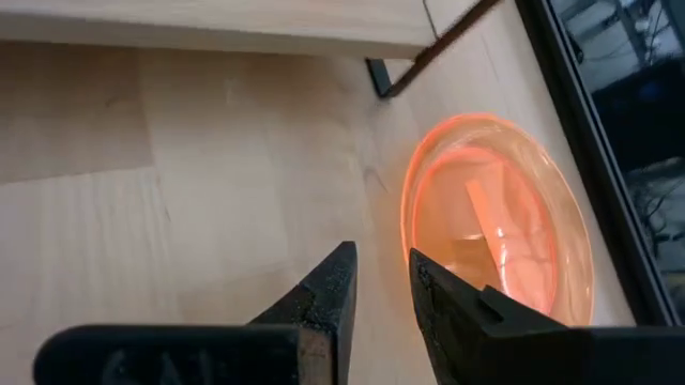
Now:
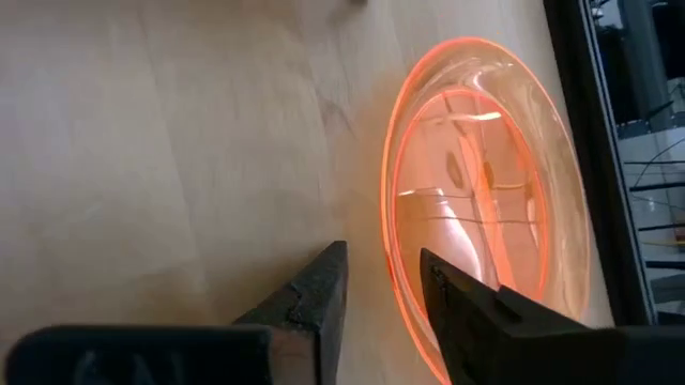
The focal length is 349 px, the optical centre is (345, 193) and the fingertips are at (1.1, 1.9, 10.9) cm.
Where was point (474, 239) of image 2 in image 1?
[487, 260]
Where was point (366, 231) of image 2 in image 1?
[394, 252]
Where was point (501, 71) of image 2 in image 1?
[497, 131]
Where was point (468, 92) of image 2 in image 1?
[469, 151]
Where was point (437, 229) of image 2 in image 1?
[453, 253]
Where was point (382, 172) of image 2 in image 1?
[401, 209]
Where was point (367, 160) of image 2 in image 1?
[394, 204]
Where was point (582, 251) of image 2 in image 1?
[585, 267]
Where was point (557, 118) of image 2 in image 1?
[548, 162]
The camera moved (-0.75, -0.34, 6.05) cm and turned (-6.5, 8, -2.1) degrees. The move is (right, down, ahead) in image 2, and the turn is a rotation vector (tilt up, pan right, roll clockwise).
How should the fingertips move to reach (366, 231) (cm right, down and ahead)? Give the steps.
Same point in image 1: (394, 252)
Lens distortion: small
With the camera's turn undone = (394, 252) rotated by (6.5, -8, 2.1) degrees = (343, 212)
Parallax in x = 343 - 366 = -23 px
Pixels from centre = 343 - 345 = -2 px
Depth = (focal length × move right - pixels from centre × move ahead) / parallax = (349 × (-0.75) - (-2) × 6.05) / (-23) = (-261.75 - (-12.1)) / (-23) = -249.65 / (-23) = 10.9 cm
Right of the camera = (x - centre x) × depth / focal length = (366 - 345) × 10.9 / 349 = 0.7 cm
Down from the camera = (y - centre y) × depth / focal length = (231 - 193) × 10.9 / 349 = 1.2 cm
From the fingertips = (right, down, depth) - fingertips = (0.7, 1.2, 10.9) - (1.1, 1.9, 10.9) = (-0.4, -0.7, 0.0) cm
Between the fingers? yes
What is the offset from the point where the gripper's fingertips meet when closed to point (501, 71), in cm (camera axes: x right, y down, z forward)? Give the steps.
Same point in image 1: (497, 131)
Lens distortion: small
With the camera's turn undone = (497, 131) rotated by (6.5, -8, 2.1) degrees = (448, 98)
Parallax in x = 448 - 501 = -53 px
Pixels from centre = 448 - 345 = 103 px
Depth = (focal length × move right - pixels from centre × move ahead) / parallax = (349 × (-0.75) - 103 × 6.05) / (-53) = (-261.75 - 623.15) / (-53) = -884.9 / (-53) = 16.7 cm
Right of the camera = (x - centre x) × depth / focal length = (501 - 345) × 16.7 / 349 = 7.5 cm
Down from the camera = (y - centre y) × depth / focal length = (71 - 193) × 16.7 / 349 = -5.8 cm
From the fingertips = (right, down, depth) - fingertips = (7.5, -5.8, 16.7) - (1.1, 1.9, 10.9) = (6.4, -7.7, 5.8) cm
Between the fingers? no
